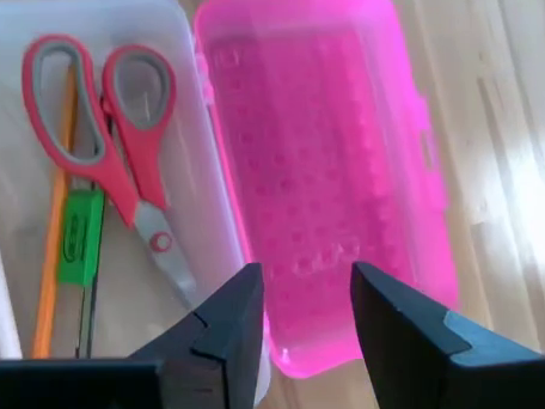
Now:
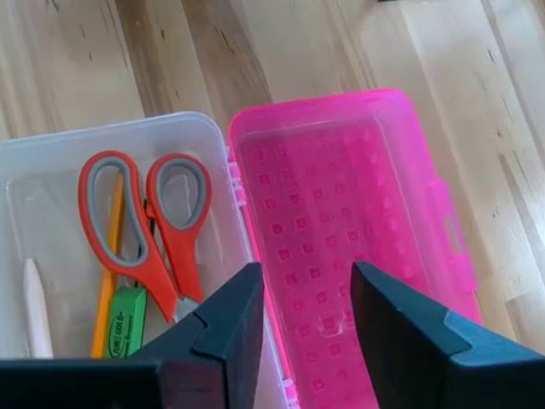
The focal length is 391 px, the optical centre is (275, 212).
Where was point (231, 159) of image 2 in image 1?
[198, 52]
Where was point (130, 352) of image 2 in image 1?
[87, 256]
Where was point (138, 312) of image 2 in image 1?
[94, 215]
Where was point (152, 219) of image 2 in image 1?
[109, 115]
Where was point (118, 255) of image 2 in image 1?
[72, 152]
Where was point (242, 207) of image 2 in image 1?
[209, 108]
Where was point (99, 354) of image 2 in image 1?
[54, 260]
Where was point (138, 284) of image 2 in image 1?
[94, 184]
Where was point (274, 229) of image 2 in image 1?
[243, 137]
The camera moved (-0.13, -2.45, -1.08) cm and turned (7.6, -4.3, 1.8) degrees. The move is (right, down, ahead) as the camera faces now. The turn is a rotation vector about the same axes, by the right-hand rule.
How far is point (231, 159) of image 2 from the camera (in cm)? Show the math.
Match in image 1: (198, 52)
Lens distortion: small
Corrected for the turn = (198, 52) rotated by (-7.6, 4.3, -1.8) degrees = (227, 113)
Disparity in y = 113 - 159 = -46 px
Pixels from centre = 113 - 212 = -99 px
Depth = (focal length * move down - pixels from centre * move ahead) / disparity = (391 * (-2.45) - (-99) * (-1.08)) / (-46) = (-957.95 - 106.92) / (-46) = -1064.87 / (-46) = 23.1 cm
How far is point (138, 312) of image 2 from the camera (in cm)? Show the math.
Match in image 1: (94, 215)
Lens distortion: small
Corrected for the turn = (94, 215) rotated by (-7.6, 4.3, -1.8) degrees = (128, 271)
Disparity in y = 271 - 312 = -41 px
Pixels from centre = 271 - 212 = 59 px
Depth = (focal length * move down - pixels from centre * move ahead) / disparity = (391 * (-2.45) - 59 * (-1.08)) / (-41) = (-957.95 - (-63.72)) / (-41) = -894.23 / (-41) = 21.8 cm
